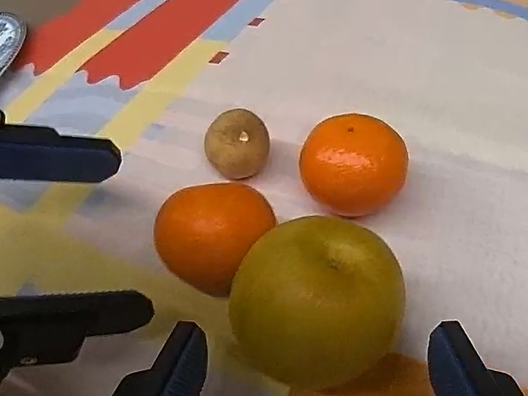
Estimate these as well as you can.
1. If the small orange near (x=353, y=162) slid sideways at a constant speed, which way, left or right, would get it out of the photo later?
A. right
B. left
B
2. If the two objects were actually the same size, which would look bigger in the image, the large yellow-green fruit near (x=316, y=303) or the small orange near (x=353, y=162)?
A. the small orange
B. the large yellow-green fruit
B
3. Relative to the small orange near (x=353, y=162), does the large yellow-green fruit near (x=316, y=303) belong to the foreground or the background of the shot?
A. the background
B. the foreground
B
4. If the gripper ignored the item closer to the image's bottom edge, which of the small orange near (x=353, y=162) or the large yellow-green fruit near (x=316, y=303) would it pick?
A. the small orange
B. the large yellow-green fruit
A
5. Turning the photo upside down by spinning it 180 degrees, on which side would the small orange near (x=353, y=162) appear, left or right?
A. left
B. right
A
